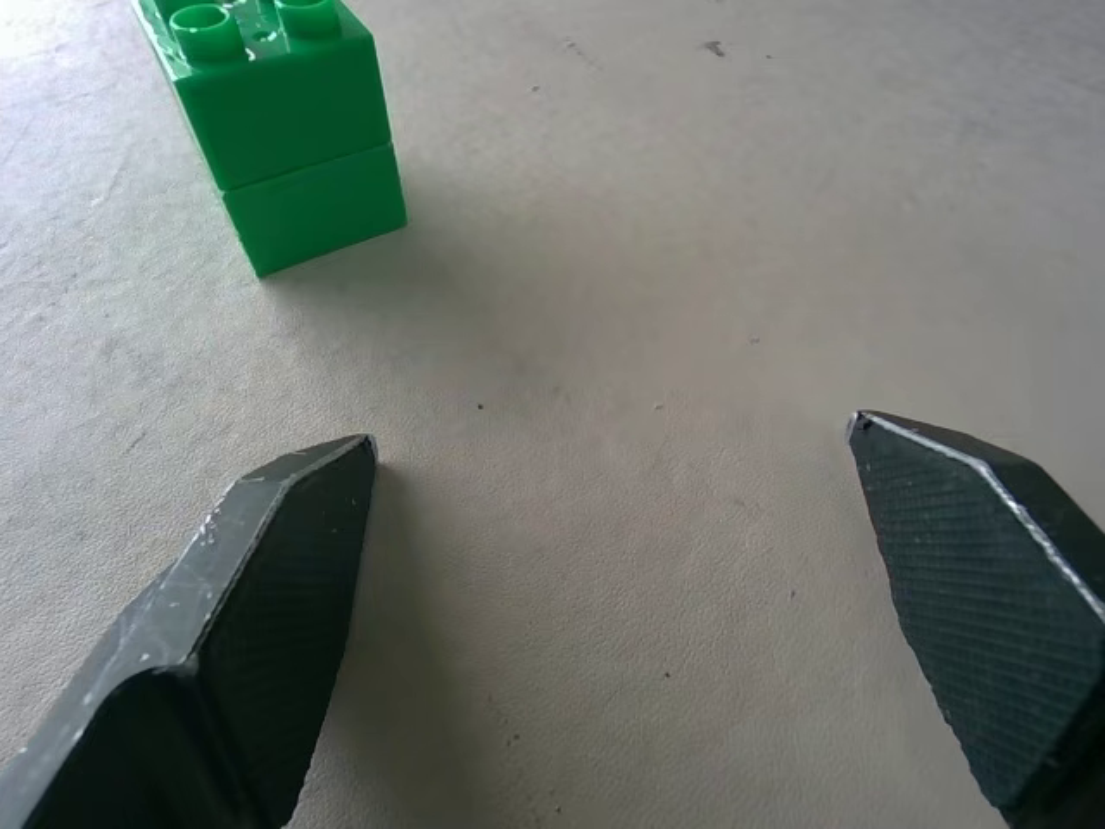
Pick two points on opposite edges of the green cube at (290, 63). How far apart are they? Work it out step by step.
True size ≈ 3.0 cm
Opposite edges: (179, 96), (371, 40)
Apparent size = √((371 - 179)² + (96 - 40)²) = 200 px
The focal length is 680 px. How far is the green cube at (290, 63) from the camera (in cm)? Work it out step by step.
Distance = focal length × true size / apparent size = 680 × 3.0 / 200 = 10.2 cm
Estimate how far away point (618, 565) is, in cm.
9.7
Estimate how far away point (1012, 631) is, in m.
0.067
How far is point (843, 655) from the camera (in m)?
0.090
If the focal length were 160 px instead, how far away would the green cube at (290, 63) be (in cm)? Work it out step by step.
Distance = focal length × true size / apparent size = 160 × 3.0 / 200 = 2.4 cm
